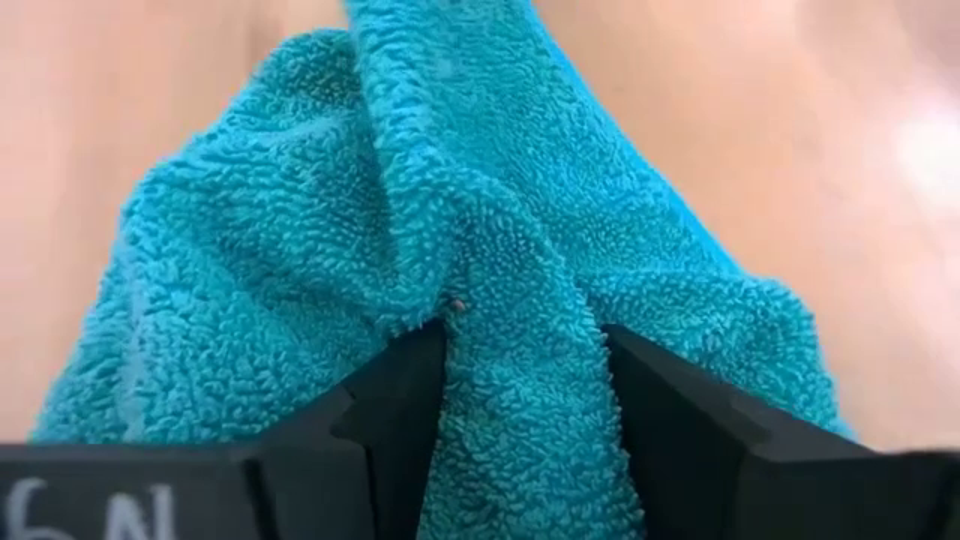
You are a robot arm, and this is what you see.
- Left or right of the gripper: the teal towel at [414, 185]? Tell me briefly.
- Left, judging by the image.
